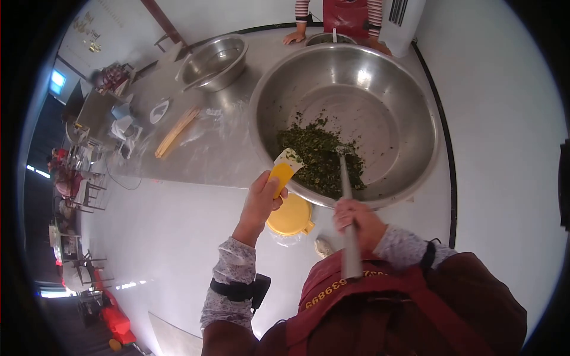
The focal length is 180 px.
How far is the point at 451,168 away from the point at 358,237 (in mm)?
1255

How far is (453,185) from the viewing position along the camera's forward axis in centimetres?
93.2

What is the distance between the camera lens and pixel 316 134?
2.212 feet

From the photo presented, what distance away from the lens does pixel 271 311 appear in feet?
3.600

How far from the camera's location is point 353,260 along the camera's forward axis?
0.250 metres

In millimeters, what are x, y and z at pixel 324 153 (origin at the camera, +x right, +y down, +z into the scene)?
(100, -112, 636)

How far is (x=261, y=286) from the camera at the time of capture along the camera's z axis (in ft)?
0.959

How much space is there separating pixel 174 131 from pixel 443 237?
5.777ft

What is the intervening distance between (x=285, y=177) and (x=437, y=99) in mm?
1569

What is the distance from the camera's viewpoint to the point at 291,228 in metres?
0.923

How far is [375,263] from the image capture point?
39.4 centimetres

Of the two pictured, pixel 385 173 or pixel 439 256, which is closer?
pixel 439 256

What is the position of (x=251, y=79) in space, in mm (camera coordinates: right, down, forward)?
(-240, -567, 836)

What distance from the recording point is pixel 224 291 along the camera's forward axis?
0.823 feet

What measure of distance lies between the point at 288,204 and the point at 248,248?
64.9 centimetres

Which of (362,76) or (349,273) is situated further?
(362,76)

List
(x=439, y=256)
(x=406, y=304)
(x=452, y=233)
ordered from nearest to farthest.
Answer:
(x=406, y=304) < (x=439, y=256) < (x=452, y=233)

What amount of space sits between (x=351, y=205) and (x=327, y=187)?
245 mm

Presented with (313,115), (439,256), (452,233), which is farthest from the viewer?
(452,233)

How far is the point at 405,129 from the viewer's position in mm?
576

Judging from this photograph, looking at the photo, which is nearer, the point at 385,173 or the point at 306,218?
the point at 385,173

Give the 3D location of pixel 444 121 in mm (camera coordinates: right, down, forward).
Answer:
(1170, -504, 1014)

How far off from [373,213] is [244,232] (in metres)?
0.225
